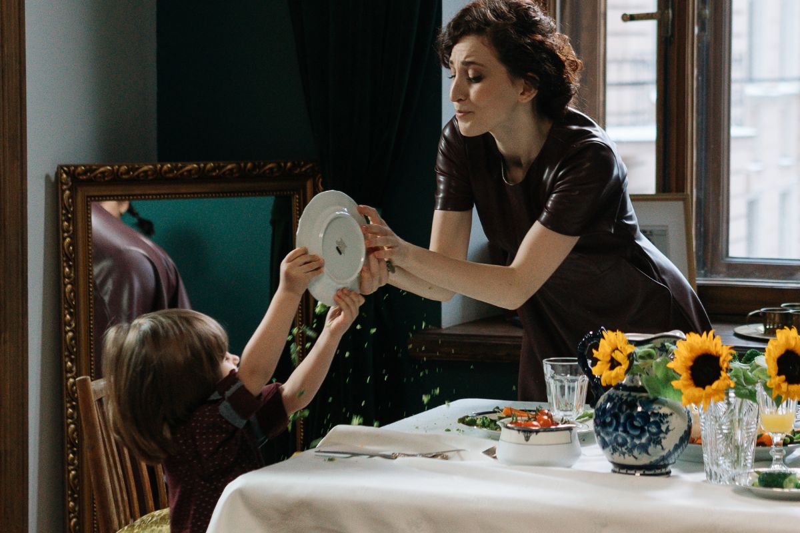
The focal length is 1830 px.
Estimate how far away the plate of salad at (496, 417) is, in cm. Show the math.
Edges: (457, 421), (592, 425)
True size ≈ 20.8 cm
Size in pixels = √((592 − 457)² + (425 − 421)²) = 135 px
Distance = focal length × true size / size in pixels = 1830 × 20.8 / 135 = 282.0 cm
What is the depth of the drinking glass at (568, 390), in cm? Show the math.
Edges: (563, 357), (572, 423)
True size ≈ 10.1 cm
Size in pixels = √((572 − 563)² + (423 − 357)²) = 67 px
Distance = focal length × true size / size in pixels = 1830 × 10.1 / 67 = 275.9 cm
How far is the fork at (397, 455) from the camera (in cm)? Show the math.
Edges: (316, 454), (459, 453)
True size ≈ 20.6 cm
Size in pixels = √((459 − 316)² + (454 − 453)²) = 143 px
Distance = focal length × true size / size in pixels = 1830 × 20.6 / 143 = 263.6 cm
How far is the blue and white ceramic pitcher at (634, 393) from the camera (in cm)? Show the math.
Edges: (632, 334), (632, 474)
True size ≈ 19.2 cm
Size in pixels = 474 − 334 = 140 px
Distance = focal length × true size / size in pixels = 1830 × 19.2 / 140 = 251.0 cm
